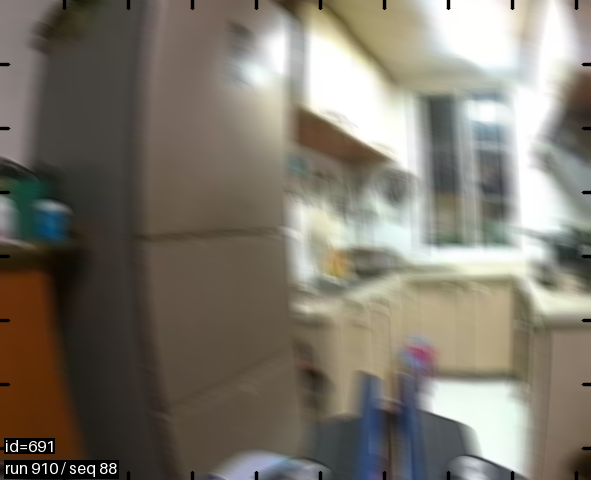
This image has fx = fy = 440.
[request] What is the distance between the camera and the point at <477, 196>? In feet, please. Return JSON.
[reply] {"result_ft": 10.7}
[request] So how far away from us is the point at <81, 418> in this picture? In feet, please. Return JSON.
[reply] {"result_ft": 3.3}
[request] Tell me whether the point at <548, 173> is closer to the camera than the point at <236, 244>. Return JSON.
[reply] {"result": false}
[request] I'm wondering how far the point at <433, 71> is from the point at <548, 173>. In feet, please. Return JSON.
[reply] {"result_ft": 3.9}
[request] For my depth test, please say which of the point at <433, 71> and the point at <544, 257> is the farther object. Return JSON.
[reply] {"result": "point at <433, 71>"}
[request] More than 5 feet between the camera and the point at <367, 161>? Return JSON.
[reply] {"result": true}
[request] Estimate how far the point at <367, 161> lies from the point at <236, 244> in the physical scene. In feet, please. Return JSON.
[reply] {"result_ft": 8.1}
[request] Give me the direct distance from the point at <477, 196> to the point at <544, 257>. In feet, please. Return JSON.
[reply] {"result_ft": 3.7}
